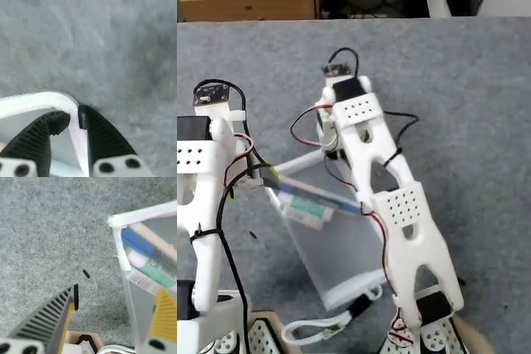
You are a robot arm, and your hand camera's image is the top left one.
Q1. Looking at this photo, what's the depth of the surface at (x=2, y=161)?
A1. About 73 mm

Q2. The translucent white-rimmed zip pouch at (x=7, y=105) — depth?
A2. About 108 mm

Q3. what is distance of the surface at (x=144, y=58) to the camera
A3. About 88 mm

Q4. The surface at (x=138, y=86) and the surface at (x=57, y=20): which is further from the camera?
A4. The surface at (x=138, y=86)

Q5. Give an estimate of the distance between the surface at (x=11, y=73) and the translucent white-rimmed zip pouch at (x=7, y=105).
A5. About 27 mm

Q6. how far between the surface at (x=34, y=21) and the surface at (x=144, y=58)
A6. About 57 mm

